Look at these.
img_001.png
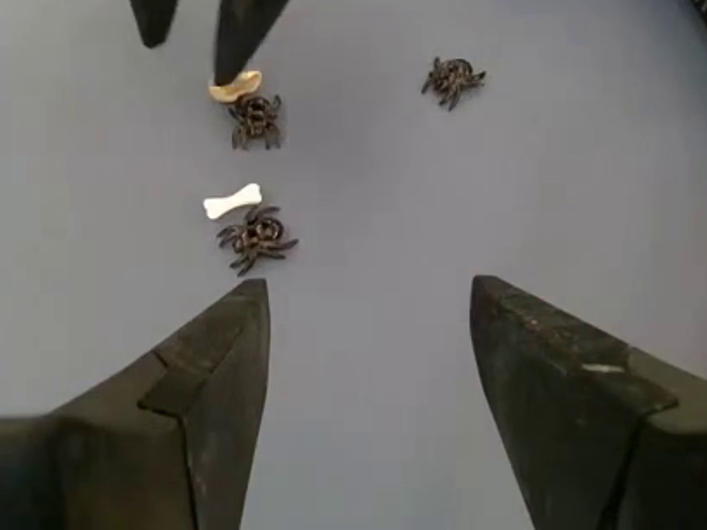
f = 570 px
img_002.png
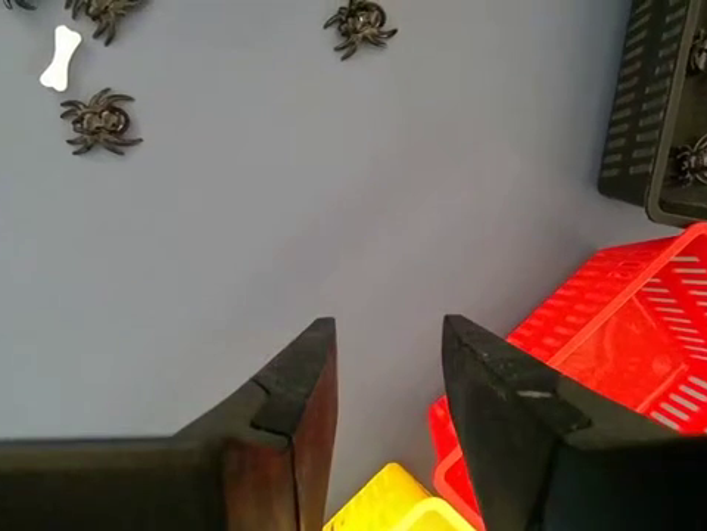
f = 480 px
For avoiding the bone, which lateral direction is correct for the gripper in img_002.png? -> right
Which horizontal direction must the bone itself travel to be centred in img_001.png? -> right
